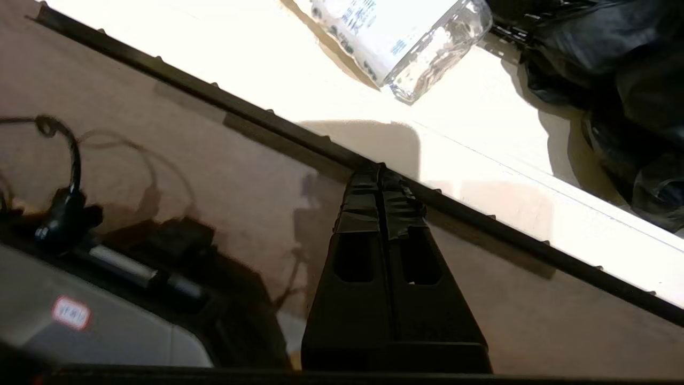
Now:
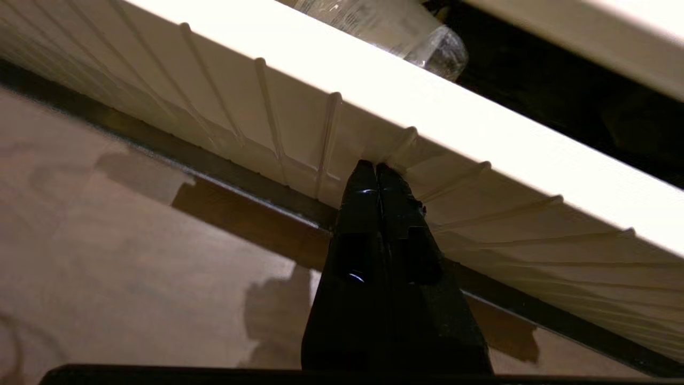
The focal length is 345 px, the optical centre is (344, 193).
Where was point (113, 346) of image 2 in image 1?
[221, 175]
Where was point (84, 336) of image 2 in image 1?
[198, 165]
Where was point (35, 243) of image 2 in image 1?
[149, 87]
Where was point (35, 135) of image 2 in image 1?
out of view
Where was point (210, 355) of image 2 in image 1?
[297, 186]
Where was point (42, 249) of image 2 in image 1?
[155, 93]
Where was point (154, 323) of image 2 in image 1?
[251, 158]
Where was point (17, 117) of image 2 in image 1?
out of view
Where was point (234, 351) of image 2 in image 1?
[317, 184]
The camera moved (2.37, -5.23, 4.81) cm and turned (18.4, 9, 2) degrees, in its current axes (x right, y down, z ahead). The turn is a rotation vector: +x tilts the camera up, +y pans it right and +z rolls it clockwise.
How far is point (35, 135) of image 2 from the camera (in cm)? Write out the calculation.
Same point in image 1: out of view, so can't triangulate
Depth by eye ≈ 48.3 cm
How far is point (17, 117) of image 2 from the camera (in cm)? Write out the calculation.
Same point in image 1: out of view, so can't triangulate
Depth by eye ≈ 48.5 cm
